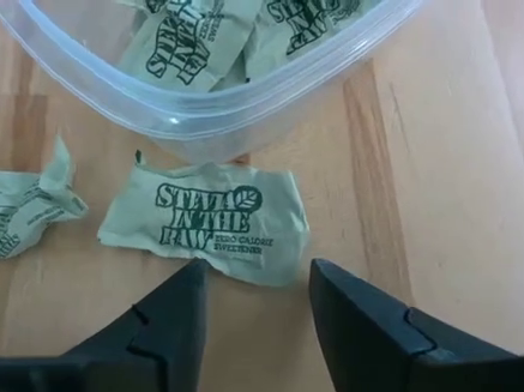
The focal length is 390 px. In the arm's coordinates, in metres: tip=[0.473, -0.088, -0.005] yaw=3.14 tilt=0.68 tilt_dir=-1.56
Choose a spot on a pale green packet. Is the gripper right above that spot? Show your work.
Pale green packet: pixel (217, 213)
Where the gripper would land: (267, 281)
Gap right in the picture ≈ -0.014 m
Gap up in the picture ≈ 0.018 m
Picture right, in the arm's axes = (cos(yaw), sin(yaw)) = (cos(3.14), sin(3.14)) = (-1.000, 0.002)
Picture up, in the arm's axes = (-sin(yaw), cos(yaw)) = (-0.002, -1.000)
Move = gap right × picture right + gap up × picture up = -0.014 × (-1.000, 0.002) + 0.018 × (-0.002, -1.000) = (0.014, -0.018) m
Target = tip + move = (0.473, -0.088) + (0.014, -0.018) = (0.487, -0.106) m
Length of the move = √(0.014² + (-0.018)²) = 0.023 m
Lined up (within 0.02 m)? 0.023 ≥ 0.02, so no
